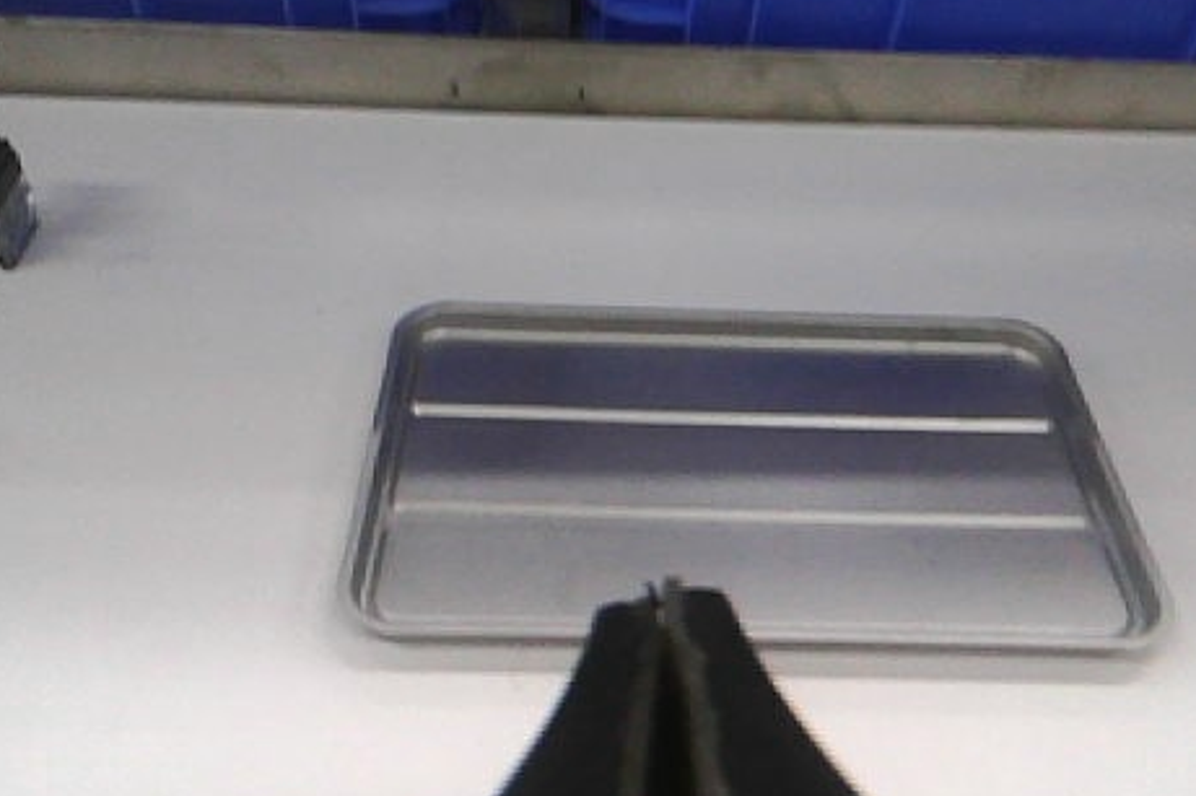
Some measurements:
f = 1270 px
What's the span of the grey metal tray along its longest direction?
about 23.3 cm
Find the depth of the grey metal tray.
about 39.9 cm
